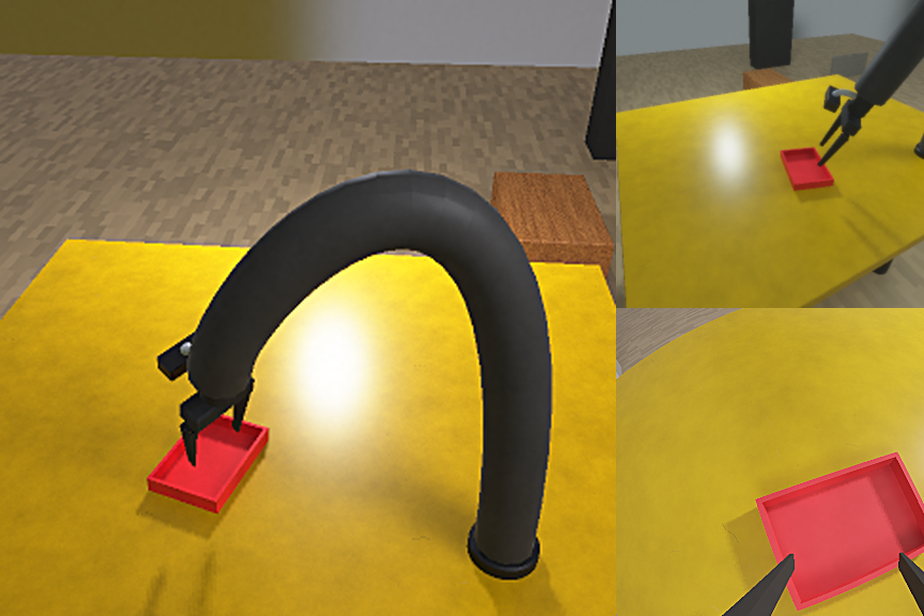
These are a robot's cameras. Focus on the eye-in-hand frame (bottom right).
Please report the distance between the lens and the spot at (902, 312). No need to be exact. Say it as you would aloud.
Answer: four hundred two millimetres
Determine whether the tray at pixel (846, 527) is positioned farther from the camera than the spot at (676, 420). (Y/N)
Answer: N
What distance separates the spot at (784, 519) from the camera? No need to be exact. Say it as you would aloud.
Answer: two hundred twenty-eight millimetres
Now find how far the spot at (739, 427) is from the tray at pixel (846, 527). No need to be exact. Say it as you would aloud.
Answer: one hundred seventy-seven millimetres
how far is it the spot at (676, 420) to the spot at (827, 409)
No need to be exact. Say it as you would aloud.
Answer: two hundred eleven millimetres
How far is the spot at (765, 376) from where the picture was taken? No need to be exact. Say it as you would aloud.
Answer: three hundred twenty-four millimetres
